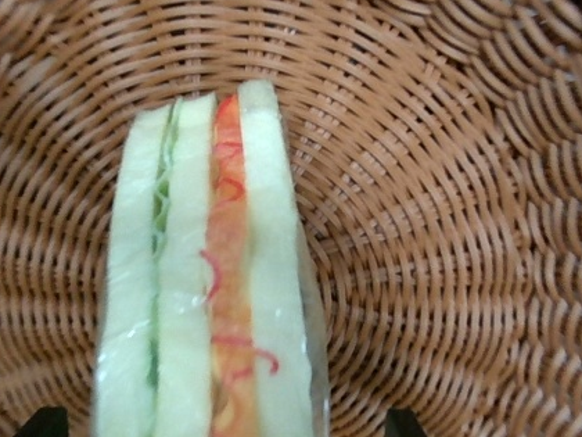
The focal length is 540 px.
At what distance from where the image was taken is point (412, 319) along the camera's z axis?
199mm

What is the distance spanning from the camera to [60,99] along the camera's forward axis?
7.35 inches

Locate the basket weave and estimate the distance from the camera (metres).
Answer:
(489, 182), 0.190 metres

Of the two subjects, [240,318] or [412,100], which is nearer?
[240,318]

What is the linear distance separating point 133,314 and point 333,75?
0.11m

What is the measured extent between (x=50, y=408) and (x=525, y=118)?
0.551 ft

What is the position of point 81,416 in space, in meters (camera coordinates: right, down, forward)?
(-0.084, 0.079, 0.207)

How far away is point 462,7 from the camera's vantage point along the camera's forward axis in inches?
6.52

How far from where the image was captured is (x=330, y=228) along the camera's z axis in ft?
0.64

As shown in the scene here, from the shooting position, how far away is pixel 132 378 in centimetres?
11.6

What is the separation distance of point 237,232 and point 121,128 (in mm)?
84

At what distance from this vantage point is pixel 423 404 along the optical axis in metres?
0.21

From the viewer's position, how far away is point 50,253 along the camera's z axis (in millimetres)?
196

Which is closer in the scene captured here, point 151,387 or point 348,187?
point 151,387

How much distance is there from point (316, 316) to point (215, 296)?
34 mm

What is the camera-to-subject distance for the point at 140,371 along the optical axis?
11.7 cm

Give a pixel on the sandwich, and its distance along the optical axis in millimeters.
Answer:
(214,322), 120 millimeters

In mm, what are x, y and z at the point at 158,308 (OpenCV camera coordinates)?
(-31, 21, 122)
